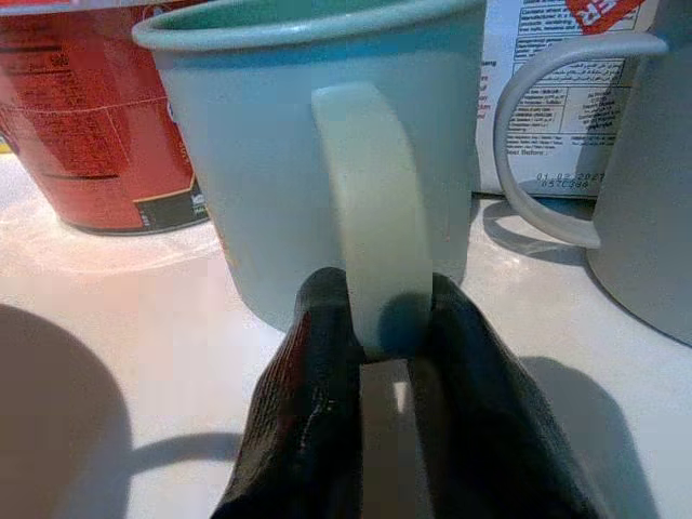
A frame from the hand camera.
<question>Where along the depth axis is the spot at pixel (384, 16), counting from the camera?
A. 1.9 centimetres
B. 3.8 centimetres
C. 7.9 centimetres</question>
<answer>C</answer>
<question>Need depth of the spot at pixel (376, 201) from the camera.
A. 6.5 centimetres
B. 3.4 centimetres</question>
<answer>A</answer>
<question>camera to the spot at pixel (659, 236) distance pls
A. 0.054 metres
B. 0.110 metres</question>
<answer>B</answer>
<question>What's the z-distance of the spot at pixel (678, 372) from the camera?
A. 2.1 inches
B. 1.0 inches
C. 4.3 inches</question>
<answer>C</answer>
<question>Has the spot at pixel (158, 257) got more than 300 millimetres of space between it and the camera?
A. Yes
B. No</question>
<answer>B</answer>
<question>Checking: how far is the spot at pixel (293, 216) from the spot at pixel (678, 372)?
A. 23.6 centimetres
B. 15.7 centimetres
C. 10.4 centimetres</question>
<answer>C</answer>
